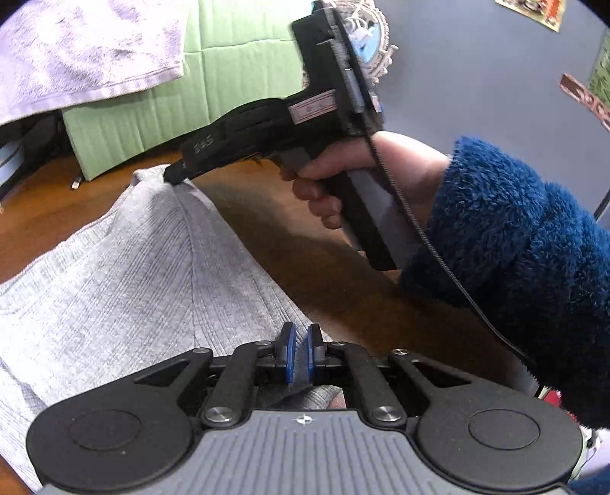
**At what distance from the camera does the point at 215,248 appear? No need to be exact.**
187 mm.

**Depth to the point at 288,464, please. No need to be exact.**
46 mm.

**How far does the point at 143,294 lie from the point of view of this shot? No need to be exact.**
151 mm.

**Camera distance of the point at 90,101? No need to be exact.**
175 mm.

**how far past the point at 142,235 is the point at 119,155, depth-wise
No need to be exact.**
62 mm.

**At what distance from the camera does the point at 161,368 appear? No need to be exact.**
80 mm.

